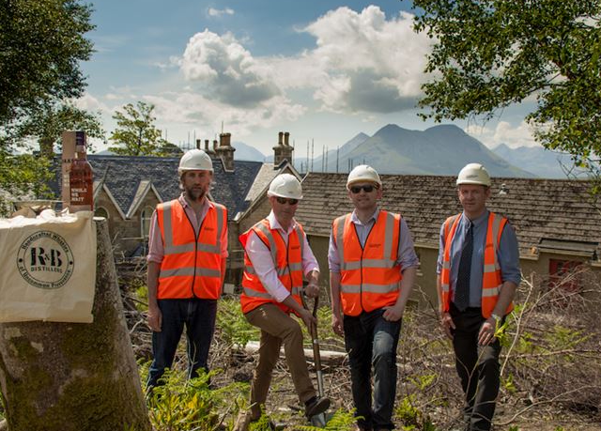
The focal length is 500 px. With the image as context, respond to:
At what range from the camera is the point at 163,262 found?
4.39 m

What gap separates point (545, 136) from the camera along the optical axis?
10.2 meters

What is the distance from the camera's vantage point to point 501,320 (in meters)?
4.06

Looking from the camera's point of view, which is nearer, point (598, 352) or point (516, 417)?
point (516, 417)

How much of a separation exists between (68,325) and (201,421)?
1102 mm

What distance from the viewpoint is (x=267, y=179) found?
33631 millimetres

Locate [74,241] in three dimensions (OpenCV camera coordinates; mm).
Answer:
(-1202, 140, 2687)

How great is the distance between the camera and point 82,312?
2.66 m

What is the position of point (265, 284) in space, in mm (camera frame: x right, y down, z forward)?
(-281, 555, 4024)

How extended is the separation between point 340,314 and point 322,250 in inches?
752

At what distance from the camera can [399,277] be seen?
420 centimetres

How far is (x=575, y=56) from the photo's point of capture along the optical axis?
30.2 feet

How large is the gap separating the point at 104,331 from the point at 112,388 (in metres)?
0.33

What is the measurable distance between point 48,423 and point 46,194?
67.0ft

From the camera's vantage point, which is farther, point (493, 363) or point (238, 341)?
point (238, 341)

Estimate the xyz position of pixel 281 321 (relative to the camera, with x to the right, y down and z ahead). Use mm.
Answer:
(-152, 840, 3989)

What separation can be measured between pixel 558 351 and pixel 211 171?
13.2ft

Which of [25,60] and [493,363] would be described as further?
[25,60]

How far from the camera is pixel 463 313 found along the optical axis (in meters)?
4.23

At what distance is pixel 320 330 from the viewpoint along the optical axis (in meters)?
8.75

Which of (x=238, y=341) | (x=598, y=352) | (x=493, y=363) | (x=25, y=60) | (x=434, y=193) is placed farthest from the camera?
(x=434, y=193)

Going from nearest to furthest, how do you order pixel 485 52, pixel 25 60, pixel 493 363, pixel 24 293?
pixel 24 293
pixel 493 363
pixel 485 52
pixel 25 60

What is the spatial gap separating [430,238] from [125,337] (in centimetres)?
1940
